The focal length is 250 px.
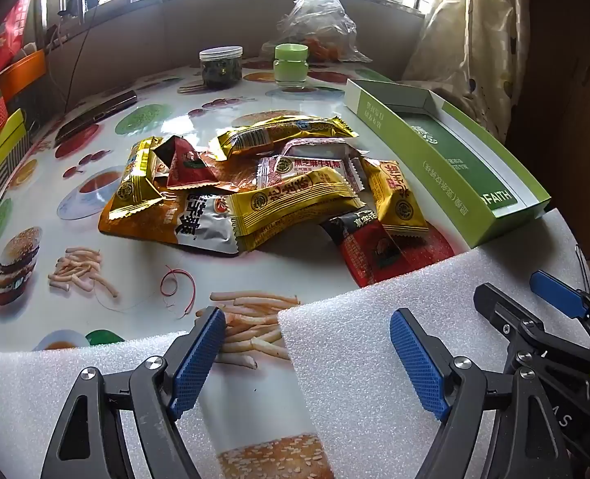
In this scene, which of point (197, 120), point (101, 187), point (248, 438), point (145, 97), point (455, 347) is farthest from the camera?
point (145, 97)

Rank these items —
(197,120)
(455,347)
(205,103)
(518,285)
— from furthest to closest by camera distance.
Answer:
(205,103) → (197,120) → (518,285) → (455,347)

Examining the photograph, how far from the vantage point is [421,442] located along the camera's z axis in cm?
7.7

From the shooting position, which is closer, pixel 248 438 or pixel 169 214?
pixel 248 438

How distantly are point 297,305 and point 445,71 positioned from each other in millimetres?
843

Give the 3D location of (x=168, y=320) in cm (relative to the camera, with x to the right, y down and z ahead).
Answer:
(-6.7, 4.2, 11.7)

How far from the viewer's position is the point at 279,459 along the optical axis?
0.078 m

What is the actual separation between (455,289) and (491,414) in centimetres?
8.4

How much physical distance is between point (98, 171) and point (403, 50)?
85.3cm

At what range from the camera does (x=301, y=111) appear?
270mm

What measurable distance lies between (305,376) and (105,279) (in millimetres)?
134

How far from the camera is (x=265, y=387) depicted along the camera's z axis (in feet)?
0.330

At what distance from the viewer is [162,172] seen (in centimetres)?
18.1

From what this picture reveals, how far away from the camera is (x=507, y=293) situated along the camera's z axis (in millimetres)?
127

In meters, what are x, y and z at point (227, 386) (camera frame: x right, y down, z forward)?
(-0.032, 0.068, 0.099)

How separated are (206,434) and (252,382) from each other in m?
0.035

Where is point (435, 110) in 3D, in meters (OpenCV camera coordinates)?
(0.206, -0.194, 0.297)

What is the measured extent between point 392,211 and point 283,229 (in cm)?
7.2

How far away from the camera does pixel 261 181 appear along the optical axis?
0.169 meters

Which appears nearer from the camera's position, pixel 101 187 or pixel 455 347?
pixel 455 347

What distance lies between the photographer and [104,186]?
17.8 cm

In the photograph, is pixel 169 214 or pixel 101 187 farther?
pixel 101 187

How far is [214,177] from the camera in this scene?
0.560ft
